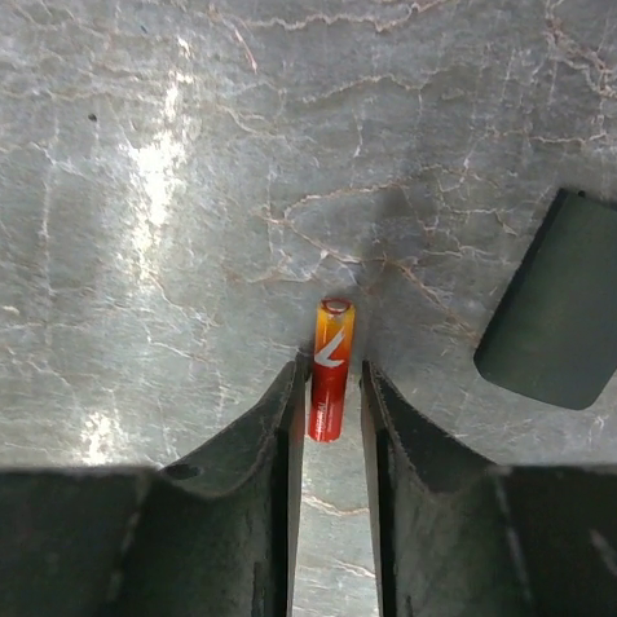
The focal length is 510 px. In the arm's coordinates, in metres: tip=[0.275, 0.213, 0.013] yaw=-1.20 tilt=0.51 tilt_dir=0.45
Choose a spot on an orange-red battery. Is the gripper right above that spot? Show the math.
Orange-red battery: pixel (336, 313)
Where the gripper would land: (331, 373)
Error right in the picture ~ 0.003 m
Error up in the picture ~ 0.020 m
Picture right, in the arm's axes = (cos(yaw), sin(yaw)) = (cos(-1.20), sin(-1.20)) = (0.362, -0.932)
Picture up, in the arm's axes = (-sin(yaw), cos(yaw)) = (0.932, 0.362)
Move = error right * picture right + error up * picture up = 0.003 * (0.362, -0.932) + 0.020 * (0.932, 0.362) = (0.020, 0.004) m
Target = tip + move = (0.275, 0.213) + (0.020, 0.004) = (0.295, 0.217) m
Length of the move = sqrt(0.020**2 + 0.004**2) = 0.02040 m
Lined up (within 0.02 m)? 0.02040 >= 0.02, so no
